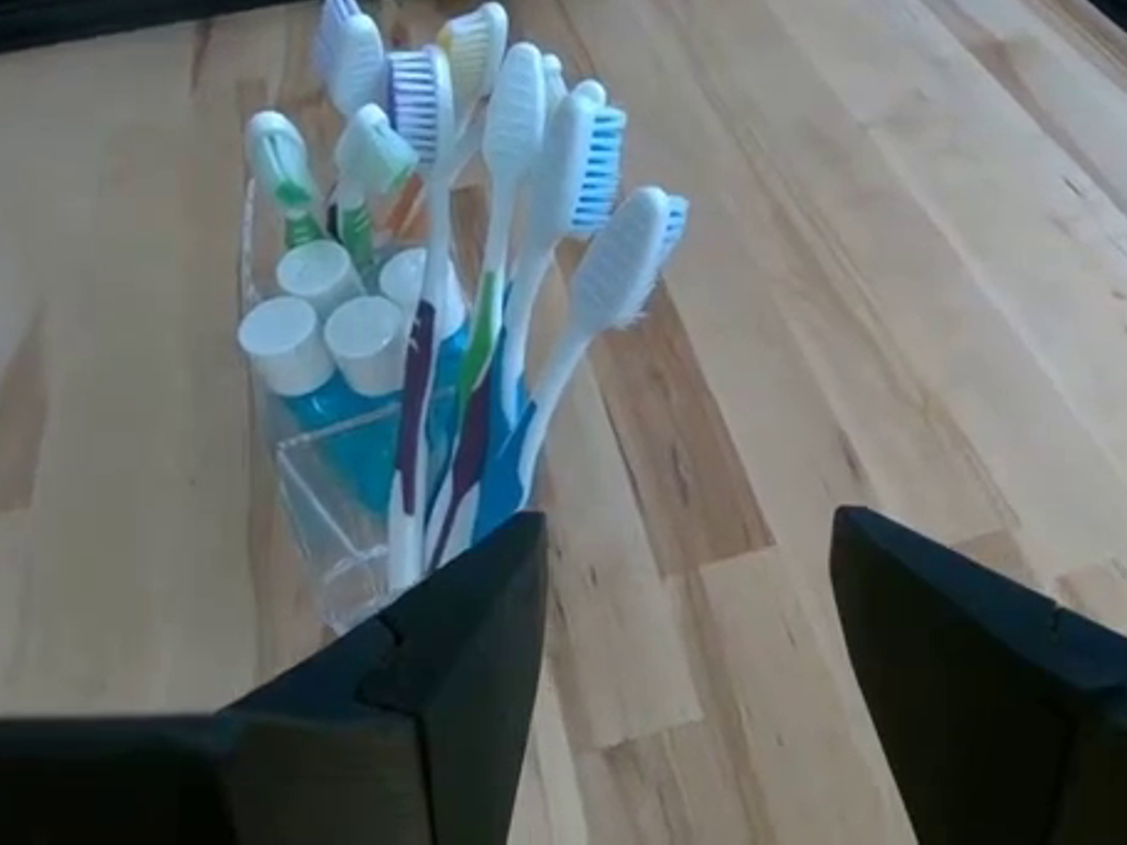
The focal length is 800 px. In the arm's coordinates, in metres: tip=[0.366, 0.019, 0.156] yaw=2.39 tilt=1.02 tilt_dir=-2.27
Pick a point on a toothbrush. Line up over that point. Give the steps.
Toothbrush: at (278, 151)
Where the gripper would land: (713, 793)
Offset right in the image ≈ -0.089 m
Offset up in the image ≈ 0.100 m
Image right, in the arm's axes = (cos(yaw), sin(yaw)) = (cos(2.39), sin(2.39)) = (-0.731, 0.683)
Image up, in the arm's axes = (-sin(yaw), cos(yaw)) = (-0.683, -0.731)
Move = offset right × image right + offset up × image up = -0.089 × (-0.731, 0.683) + 0.100 × (-0.683, -0.731) = (-0.003, -0.134) m
Target = tip + move = (0.366, 0.019) + (-0.003, -0.134) = (0.363, -0.115) m
Distance to move = √((-0.003)² + (-0.134)²) = 0.134 m
Lined up before the move (within 0.02 m)? 0.134 ≥ 0.02, so no
